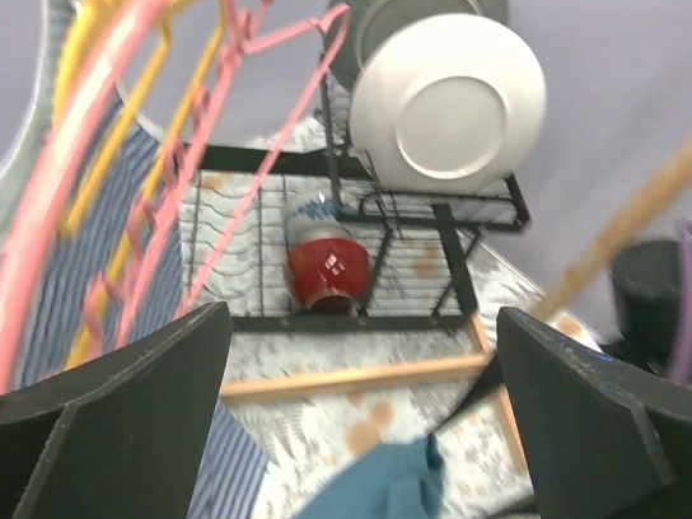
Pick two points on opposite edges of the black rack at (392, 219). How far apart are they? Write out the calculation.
Physical size ≈ 36.6 cm
Opposite edges: (261, 192), (477, 308)
Size in the image = √((477 - 261)² + (308 - 192)²) = 245 px
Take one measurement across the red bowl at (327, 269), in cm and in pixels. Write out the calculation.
Physical size ≈ 8.8 cm
Opposite edges: (328, 238), (328, 311)
Size in the image = 311 - 238 = 73 px
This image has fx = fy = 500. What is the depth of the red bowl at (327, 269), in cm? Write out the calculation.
Depth = focal length · physical size / size in the image = 500 · 8.8 / 73 = 60.3 cm
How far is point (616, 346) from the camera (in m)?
0.364
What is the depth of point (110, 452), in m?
0.082
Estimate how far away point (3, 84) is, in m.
0.532
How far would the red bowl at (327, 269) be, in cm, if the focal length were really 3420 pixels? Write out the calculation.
Depth = focal length · physical size / size in the image = 3420 · 8.8 / 73 = 412.3 cm
